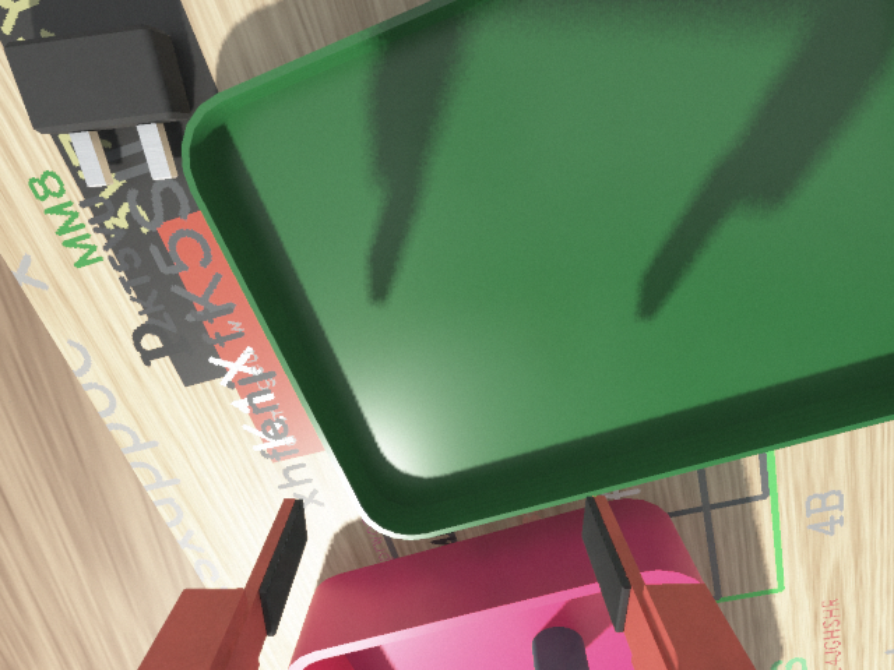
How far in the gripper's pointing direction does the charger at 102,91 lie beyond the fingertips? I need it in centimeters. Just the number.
4.4
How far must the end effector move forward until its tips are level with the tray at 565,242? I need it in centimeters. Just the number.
4.8
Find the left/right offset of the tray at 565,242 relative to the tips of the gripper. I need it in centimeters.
right 4.0
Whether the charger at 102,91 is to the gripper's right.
No.
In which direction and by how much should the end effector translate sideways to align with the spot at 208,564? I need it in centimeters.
left 10.8
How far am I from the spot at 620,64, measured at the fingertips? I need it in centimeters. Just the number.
14.3
